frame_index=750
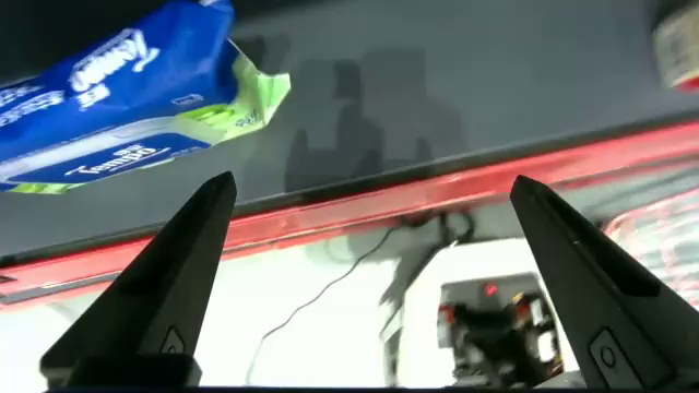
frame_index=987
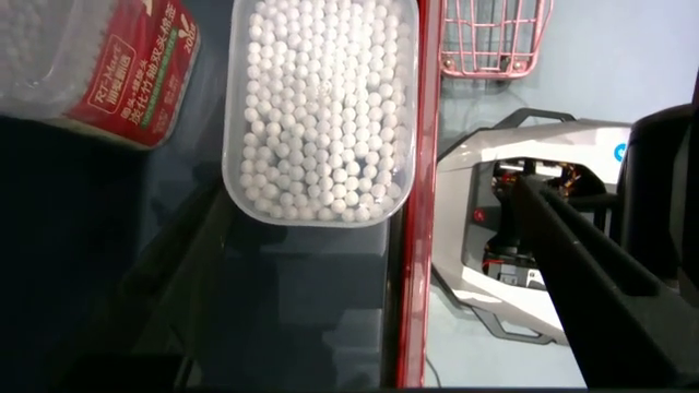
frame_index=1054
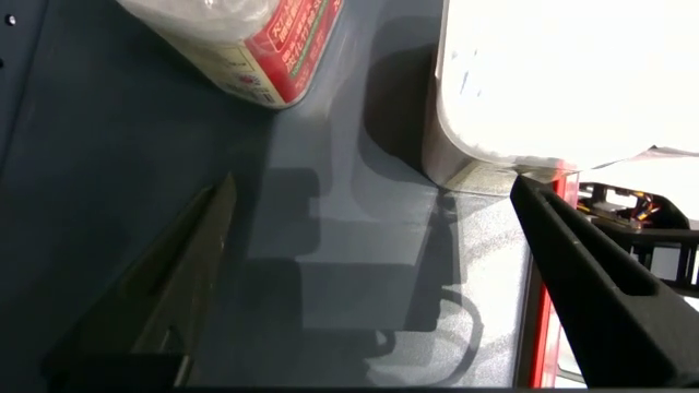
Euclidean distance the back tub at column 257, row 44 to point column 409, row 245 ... 111 mm.
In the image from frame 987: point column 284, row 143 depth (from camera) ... 111 mm.
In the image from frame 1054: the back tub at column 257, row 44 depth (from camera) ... 126 mm.
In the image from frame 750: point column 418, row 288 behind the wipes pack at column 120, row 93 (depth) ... 762 mm.
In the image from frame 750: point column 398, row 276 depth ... 1065 mm.
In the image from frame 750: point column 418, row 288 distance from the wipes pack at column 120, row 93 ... 856 mm.
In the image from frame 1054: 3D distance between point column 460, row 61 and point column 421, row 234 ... 95 mm.
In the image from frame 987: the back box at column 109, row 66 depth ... 134 mm.
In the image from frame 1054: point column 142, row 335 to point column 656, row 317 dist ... 102 mm.
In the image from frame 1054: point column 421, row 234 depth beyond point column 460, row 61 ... 78 mm.
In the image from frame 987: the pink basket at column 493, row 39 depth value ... 1021 mm.
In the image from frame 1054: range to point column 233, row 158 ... 190 mm.
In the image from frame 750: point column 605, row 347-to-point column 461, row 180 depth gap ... 175 mm.
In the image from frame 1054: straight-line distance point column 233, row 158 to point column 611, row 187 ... 924 mm.
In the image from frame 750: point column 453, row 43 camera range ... 255 mm.
